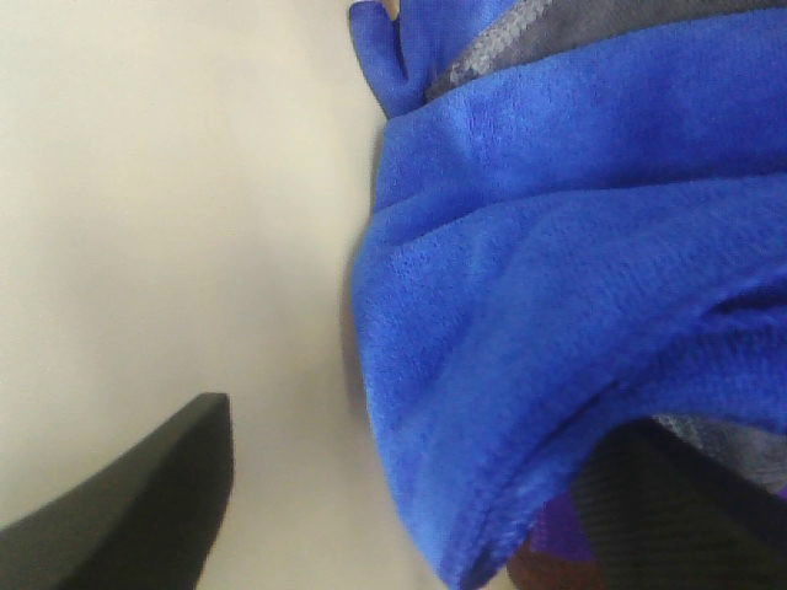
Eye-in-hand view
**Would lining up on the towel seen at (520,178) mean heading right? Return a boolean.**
true

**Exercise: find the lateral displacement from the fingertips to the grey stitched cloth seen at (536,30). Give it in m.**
right 0.046

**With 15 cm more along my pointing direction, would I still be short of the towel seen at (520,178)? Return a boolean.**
false

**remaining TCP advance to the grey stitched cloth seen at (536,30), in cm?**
10.4

